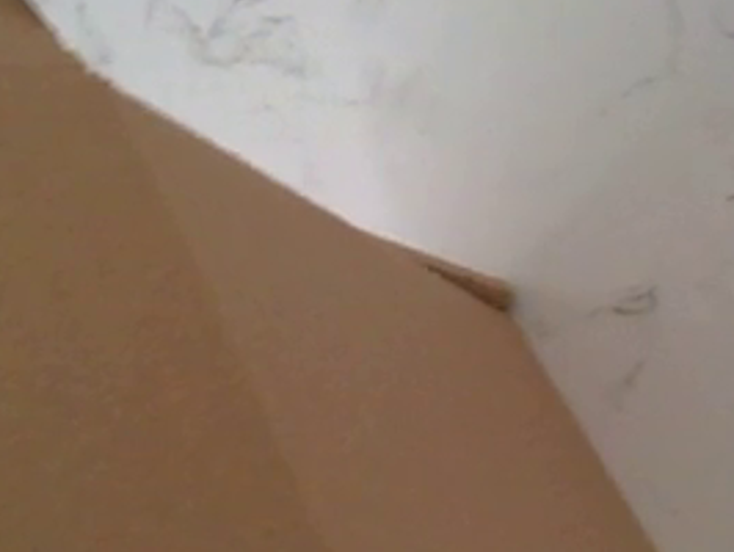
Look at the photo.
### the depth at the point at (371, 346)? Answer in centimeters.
20.3 centimeters

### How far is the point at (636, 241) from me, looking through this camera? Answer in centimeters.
29.3 centimeters

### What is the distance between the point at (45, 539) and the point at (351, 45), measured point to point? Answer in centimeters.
27.4 centimeters

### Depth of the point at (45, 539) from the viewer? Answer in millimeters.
121 millimeters

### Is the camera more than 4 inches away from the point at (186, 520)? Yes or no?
Yes

